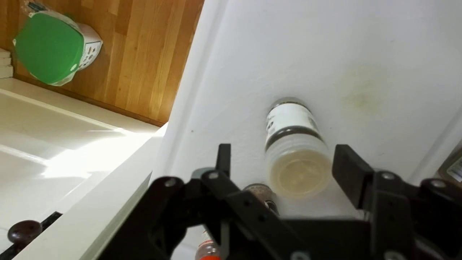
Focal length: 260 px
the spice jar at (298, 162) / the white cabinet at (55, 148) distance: 103.0 cm
